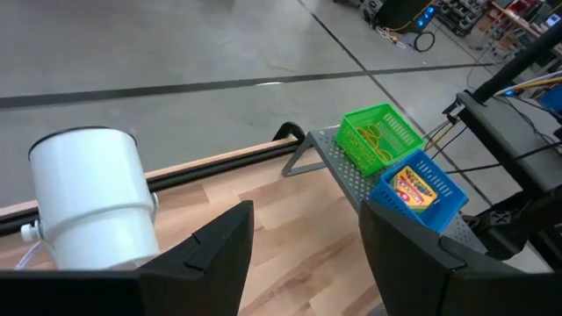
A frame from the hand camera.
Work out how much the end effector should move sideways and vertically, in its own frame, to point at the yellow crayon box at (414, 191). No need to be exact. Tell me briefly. Shift 21 cm to the right and 16 cm down.
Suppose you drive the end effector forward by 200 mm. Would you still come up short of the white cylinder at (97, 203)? no
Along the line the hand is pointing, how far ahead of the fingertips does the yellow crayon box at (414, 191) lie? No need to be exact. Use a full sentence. Measured along the approach axis, the fingertips are short of the yellow crayon box at (414, 191) by 34 cm.
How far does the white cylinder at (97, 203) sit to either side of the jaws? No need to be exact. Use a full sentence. The left/right gap between the gripper fingers and the white cylinder at (97, 203) measures 19 cm to the left.
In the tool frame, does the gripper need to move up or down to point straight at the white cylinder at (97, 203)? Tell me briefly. Move the gripper down.
